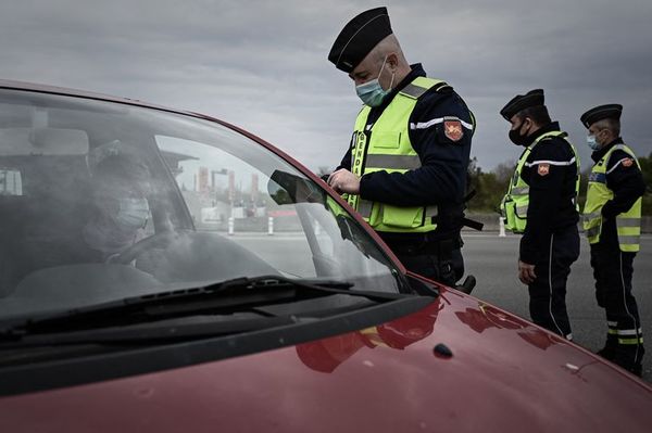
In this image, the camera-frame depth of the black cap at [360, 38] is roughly 369.4 cm.
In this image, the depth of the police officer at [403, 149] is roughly 362.2 cm.
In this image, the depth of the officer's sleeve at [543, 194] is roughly 456.0 cm.
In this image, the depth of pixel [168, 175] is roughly 284.6 cm.
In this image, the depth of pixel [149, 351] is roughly 224.6 cm.
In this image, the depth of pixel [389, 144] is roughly 363.2 cm.
